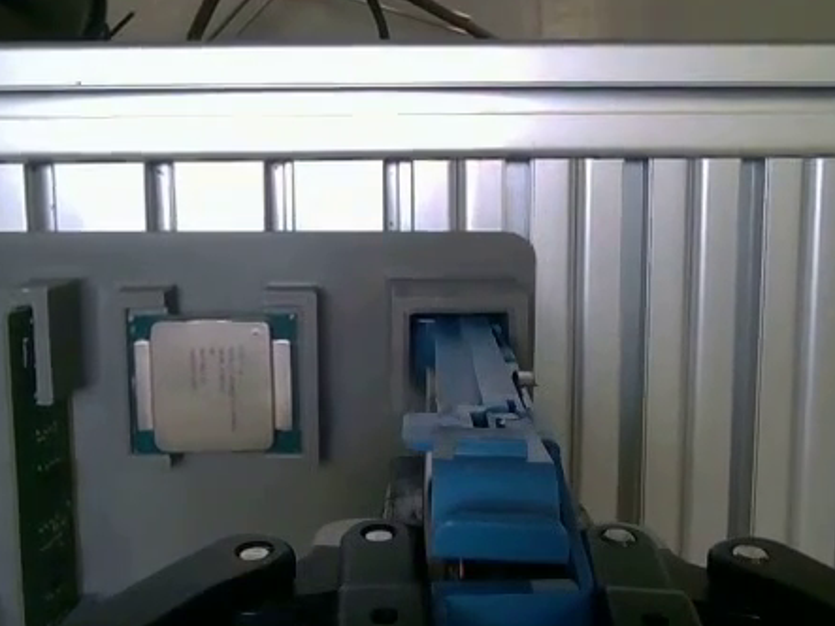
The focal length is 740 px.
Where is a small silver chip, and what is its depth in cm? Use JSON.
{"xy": [210, 364], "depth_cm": 22.7}
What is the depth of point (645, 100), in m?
0.247
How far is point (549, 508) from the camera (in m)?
0.103
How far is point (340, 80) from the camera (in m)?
0.241
